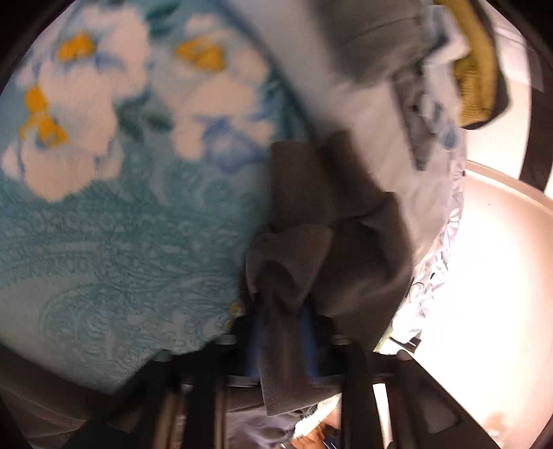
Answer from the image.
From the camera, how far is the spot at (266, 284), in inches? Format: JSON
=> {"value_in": 4.1}
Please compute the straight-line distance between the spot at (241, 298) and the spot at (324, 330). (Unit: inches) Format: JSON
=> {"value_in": 4.0}
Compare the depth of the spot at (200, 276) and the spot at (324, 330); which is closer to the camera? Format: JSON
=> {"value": "spot at (324, 330)"}
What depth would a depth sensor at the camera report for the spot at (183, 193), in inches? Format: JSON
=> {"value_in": 4.2}
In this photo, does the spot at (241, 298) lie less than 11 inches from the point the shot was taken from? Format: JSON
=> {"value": true}
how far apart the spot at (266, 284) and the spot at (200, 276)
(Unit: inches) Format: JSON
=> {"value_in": 2.2}
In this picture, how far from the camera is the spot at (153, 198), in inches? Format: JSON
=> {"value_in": 3.8}
